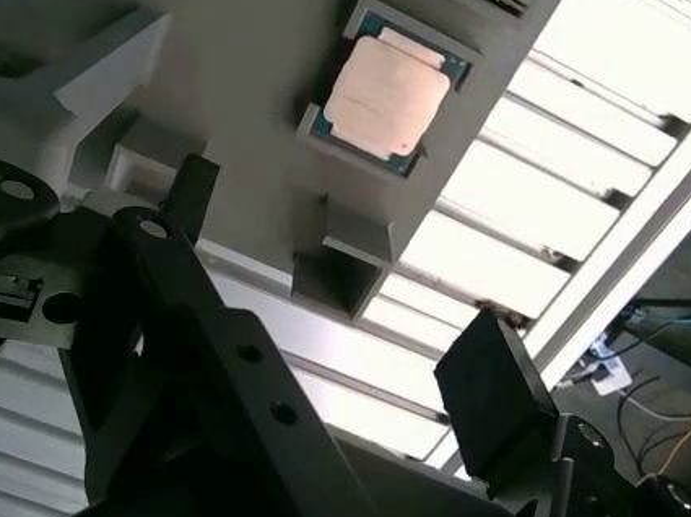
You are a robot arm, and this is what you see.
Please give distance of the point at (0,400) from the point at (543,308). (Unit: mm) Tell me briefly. The point at (0,400) and the point at (543,308) are 322 millimetres apart.
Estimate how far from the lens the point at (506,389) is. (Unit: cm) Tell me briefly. The point at (506,389) lies at roughly 13.1 centimetres from the camera.
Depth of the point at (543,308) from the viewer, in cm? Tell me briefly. In this image, the depth of the point at (543,308) is roughly 34.8 centimetres.
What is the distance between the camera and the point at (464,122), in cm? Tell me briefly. The point at (464,122) has a depth from the camera of 29.1 centimetres.
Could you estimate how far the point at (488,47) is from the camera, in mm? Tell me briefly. The point at (488,47) is at a depth of 275 millimetres.
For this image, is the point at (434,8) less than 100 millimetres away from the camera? No
